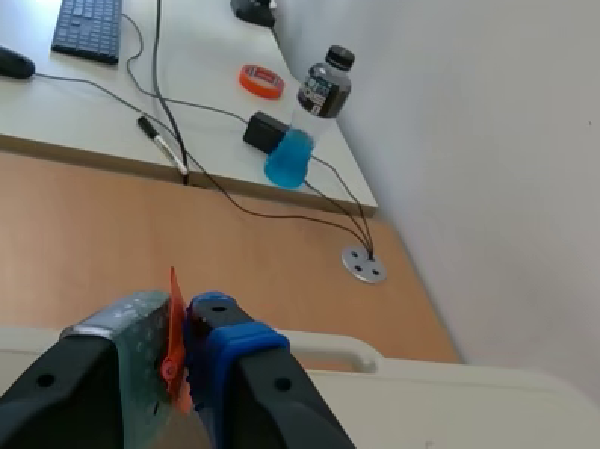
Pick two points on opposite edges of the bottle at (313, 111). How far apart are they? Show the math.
True size ≈ 22.3 cm
Endpoints: (276, 184), (346, 49)
Size in the image = √((346 − 276)² + (184 − 49)²) = 152 px
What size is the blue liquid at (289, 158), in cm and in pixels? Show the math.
True size ≈ 9.1 cm
Endpoints: (280, 186), (299, 130)
Size in the image = √((299 − 280)² + (186 − 130)²) = 59 px
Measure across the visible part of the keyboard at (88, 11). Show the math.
True size ≈ 10.5 cm
Endpoints: (62, 5), (120, 19)
Size in the image = √((120 − 62)² + (19 − 5)²) = 60 px
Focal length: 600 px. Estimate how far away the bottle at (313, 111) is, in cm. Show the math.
Depth = focal length × true size / size in the image = 600 × 22.3 / 152 = 88.0 cm
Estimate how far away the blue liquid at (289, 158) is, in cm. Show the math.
Depth = focal length × true size / size in the image = 600 × 9.1 / 59 = 92.5 cm
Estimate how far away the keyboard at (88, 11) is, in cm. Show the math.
Depth = focal length × true size / size in the image = 600 × 10.5 / 60 = 105.0 cm
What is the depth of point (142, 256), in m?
0.735
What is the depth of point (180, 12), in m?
1.263
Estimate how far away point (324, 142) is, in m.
1.087
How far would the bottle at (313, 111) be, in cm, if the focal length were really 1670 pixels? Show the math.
Depth = focal length × true size / size in the image = 1670 × 22.3 / 152 = 245.0 cm
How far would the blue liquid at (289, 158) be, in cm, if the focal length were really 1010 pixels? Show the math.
Depth = focal length × true size / size in the image = 1010 × 9.1 / 59 = 155.8 cm
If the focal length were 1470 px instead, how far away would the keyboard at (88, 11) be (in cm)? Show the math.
Depth = focal length × true size / size in the image = 1470 × 10.5 / 60 = 257.2 cm
